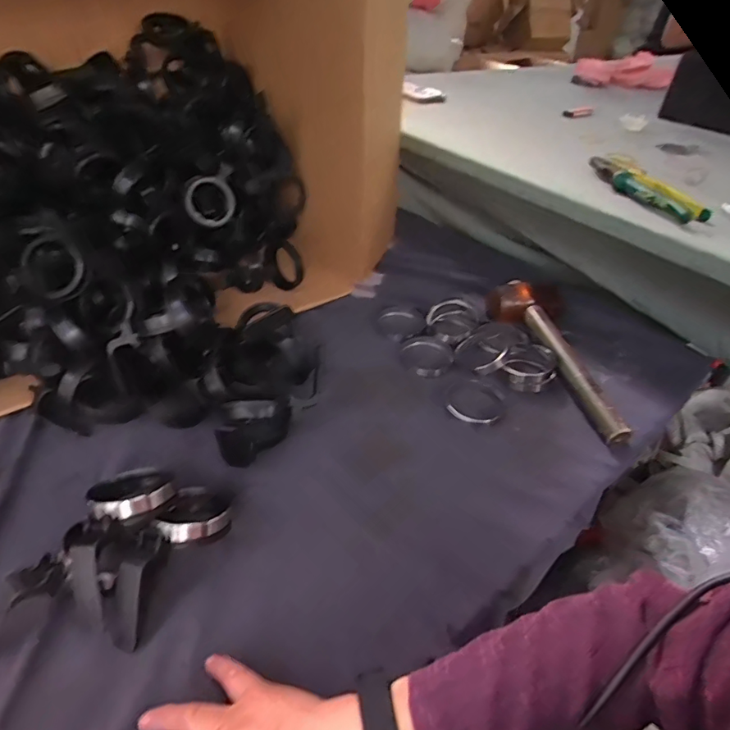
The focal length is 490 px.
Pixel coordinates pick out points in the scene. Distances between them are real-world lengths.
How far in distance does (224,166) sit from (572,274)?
1.914 feet

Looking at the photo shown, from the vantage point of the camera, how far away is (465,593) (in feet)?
1.359

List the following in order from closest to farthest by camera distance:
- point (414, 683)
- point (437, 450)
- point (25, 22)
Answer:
point (414, 683), point (437, 450), point (25, 22)

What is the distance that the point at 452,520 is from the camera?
464 millimetres

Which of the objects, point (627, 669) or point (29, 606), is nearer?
point (627, 669)

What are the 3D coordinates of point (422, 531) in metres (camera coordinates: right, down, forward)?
(0.053, 0.156, 0.456)

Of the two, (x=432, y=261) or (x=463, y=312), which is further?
(x=432, y=261)

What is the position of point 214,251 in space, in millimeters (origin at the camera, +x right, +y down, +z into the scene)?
(-219, -166, 721)

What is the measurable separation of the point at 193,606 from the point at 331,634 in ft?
0.377

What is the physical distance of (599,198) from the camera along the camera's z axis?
0.679 meters

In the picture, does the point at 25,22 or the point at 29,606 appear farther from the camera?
the point at 25,22

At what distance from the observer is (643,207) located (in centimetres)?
61.0

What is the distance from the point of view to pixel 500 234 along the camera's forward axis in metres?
0.893

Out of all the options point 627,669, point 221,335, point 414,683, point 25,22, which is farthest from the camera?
point 25,22

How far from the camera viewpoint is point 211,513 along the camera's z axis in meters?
0.466

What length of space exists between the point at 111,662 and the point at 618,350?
0.674 meters

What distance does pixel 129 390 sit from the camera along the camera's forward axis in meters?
0.536

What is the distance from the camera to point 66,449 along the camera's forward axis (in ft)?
1.643

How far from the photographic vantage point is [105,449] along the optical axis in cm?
50.9

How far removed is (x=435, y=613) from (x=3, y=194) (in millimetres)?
667

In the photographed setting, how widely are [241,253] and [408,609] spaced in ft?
1.725

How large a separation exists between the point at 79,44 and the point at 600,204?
77.9 centimetres

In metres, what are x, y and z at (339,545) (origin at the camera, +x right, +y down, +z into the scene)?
(-0.023, 0.164, 0.446)
